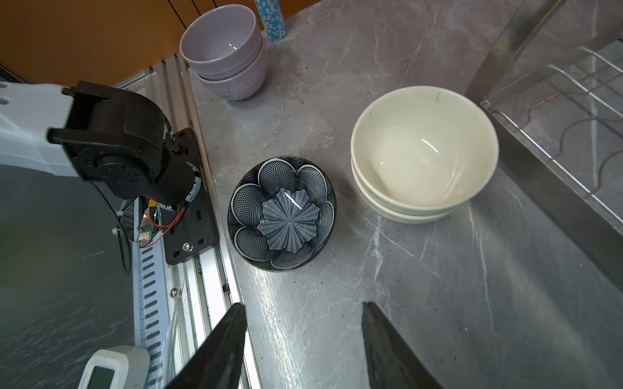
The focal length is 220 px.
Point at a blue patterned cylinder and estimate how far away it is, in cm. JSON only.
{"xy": [271, 12], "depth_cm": 37.6}
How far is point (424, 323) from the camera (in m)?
0.21
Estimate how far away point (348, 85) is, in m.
0.34
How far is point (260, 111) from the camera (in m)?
0.36
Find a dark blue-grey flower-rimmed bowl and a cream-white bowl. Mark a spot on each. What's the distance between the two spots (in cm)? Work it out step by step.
Dark blue-grey flower-rimmed bowl: at (282, 208), depth: about 26.8 cm
Cream-white bowl: at (425, 139), depth: about 23.5 cm
Offset across the image: about 17.2 cm
Depth offset = 26.8 - 23.5 = 3.3 cm
Total distance = sqrt(offset across the image^2 + depth offset^2) = sqrt(17.2^2 + 3.3^2) = 17.5 cm
